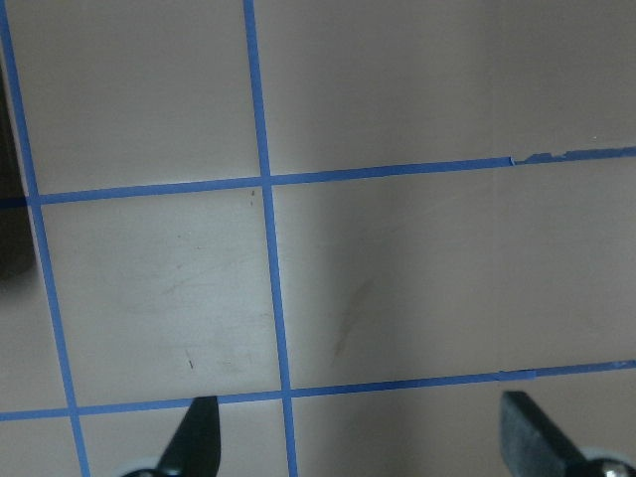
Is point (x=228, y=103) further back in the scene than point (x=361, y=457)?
no
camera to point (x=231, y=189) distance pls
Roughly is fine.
roughly 0.48m
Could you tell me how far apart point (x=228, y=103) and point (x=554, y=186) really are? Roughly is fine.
roughly 0.35m
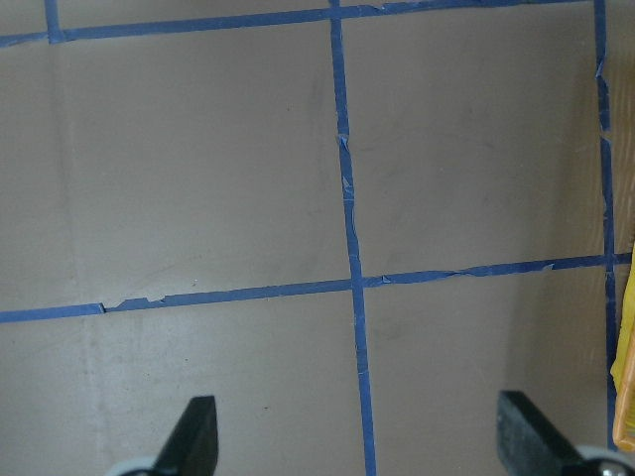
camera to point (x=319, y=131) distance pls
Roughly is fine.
roughly 0.41m
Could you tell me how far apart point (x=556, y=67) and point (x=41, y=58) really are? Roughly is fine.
roughly 0.45m
